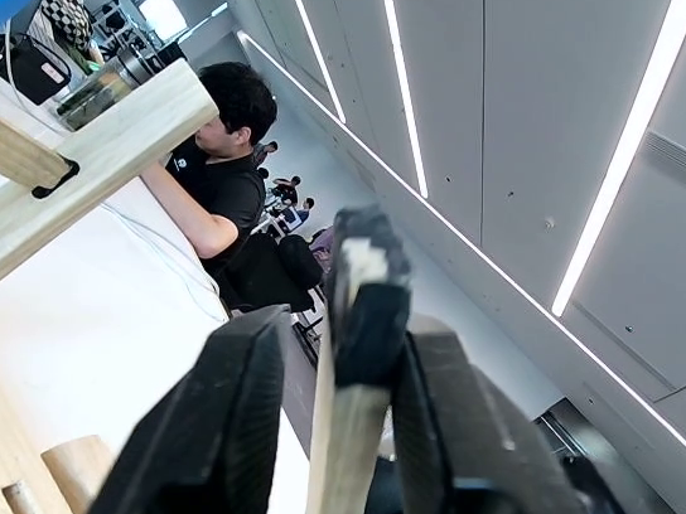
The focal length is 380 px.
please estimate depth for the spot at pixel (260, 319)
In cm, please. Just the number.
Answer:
8.2
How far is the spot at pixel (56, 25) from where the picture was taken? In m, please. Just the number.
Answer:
1.065
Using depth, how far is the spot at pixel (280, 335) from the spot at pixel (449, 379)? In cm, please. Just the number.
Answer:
3.9
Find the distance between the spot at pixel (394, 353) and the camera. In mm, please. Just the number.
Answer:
73
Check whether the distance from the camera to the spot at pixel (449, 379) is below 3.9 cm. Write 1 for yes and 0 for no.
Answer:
0
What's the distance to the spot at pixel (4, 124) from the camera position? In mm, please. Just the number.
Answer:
181
